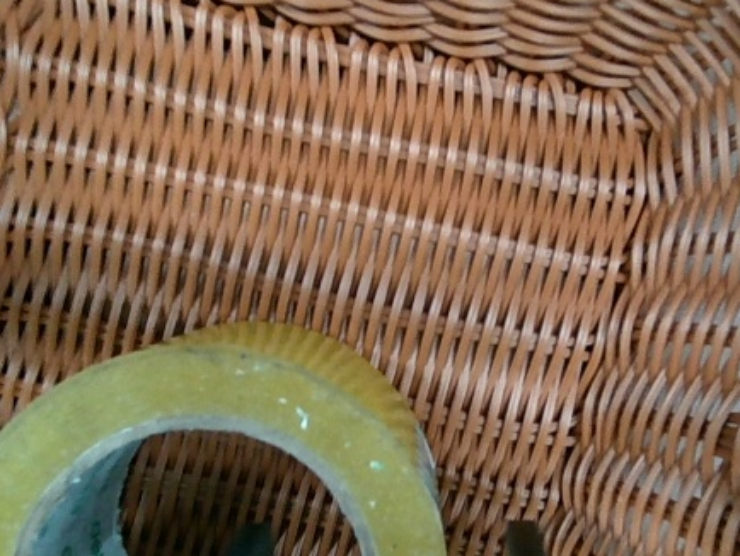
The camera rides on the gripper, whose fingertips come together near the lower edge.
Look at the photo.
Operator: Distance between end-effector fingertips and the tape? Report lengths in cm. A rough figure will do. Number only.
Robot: 8
